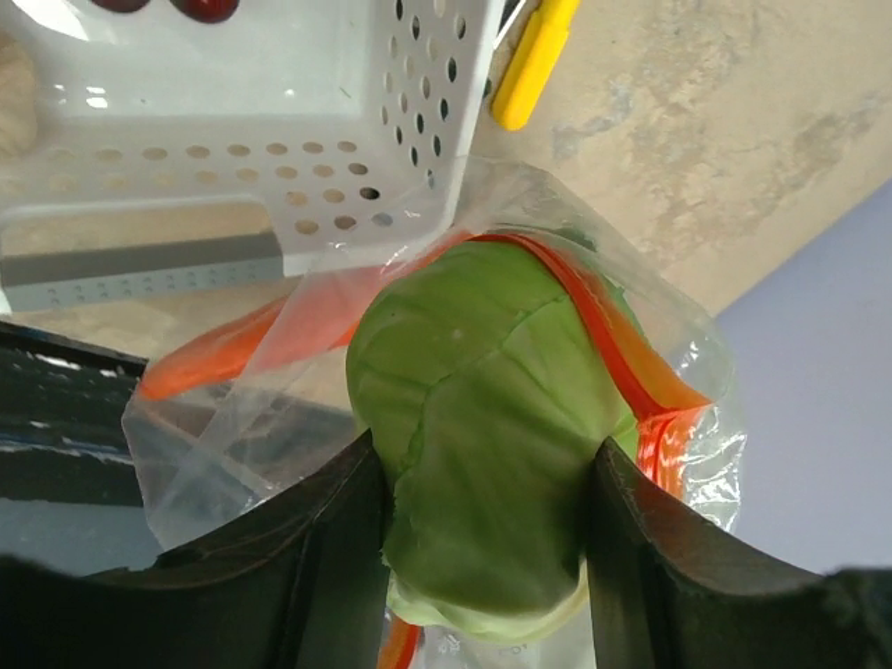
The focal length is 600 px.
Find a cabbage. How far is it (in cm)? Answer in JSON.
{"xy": [488, 404], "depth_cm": 11.6}
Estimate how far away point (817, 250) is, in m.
0.68
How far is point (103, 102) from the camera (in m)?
0.22
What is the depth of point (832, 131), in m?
0.48
